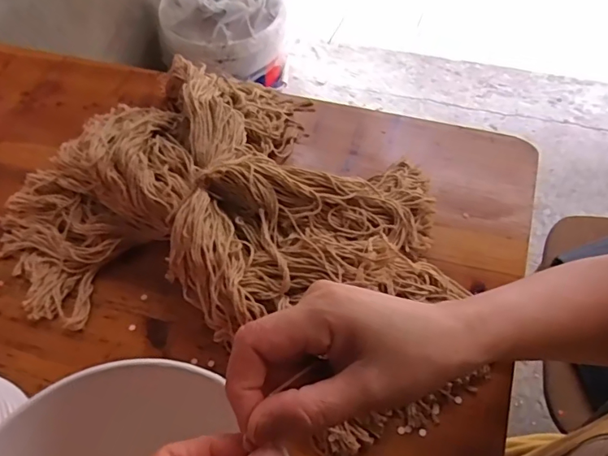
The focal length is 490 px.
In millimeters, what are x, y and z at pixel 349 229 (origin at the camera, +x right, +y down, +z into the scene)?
(38, 1, 403)

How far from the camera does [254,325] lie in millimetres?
226

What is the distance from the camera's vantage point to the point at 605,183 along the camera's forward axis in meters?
1.29

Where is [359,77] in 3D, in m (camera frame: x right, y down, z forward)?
(0.179, -0.479, 1.561)

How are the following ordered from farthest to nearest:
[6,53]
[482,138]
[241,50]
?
[241,50]
[6,53]
[482,138]

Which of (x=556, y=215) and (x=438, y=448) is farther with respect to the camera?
(x=556, y=215)

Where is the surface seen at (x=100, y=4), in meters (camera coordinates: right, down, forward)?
(-0.445, -0.490, 1.110)

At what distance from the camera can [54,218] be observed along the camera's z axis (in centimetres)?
46.4

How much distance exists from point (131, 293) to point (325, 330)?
0.26 m

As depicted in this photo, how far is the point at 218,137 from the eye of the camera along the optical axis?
43.4 centimetres

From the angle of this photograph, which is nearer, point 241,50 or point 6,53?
point 6,53

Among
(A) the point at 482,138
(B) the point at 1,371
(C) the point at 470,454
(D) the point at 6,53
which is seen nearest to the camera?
(C) the point at 470,454

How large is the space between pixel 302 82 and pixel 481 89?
0.56 meters

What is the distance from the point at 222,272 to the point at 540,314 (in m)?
0.22

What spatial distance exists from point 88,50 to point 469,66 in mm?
1094

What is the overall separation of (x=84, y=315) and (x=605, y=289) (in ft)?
1.30

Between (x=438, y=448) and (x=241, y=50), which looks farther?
(x=241, y=50)

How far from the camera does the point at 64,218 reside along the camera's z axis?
46.2 centimetres

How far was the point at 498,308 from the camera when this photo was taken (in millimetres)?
272

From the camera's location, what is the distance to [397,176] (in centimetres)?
44.8

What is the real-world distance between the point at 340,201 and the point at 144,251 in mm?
187

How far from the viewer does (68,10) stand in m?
1.03

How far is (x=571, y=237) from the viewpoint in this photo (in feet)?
2.42
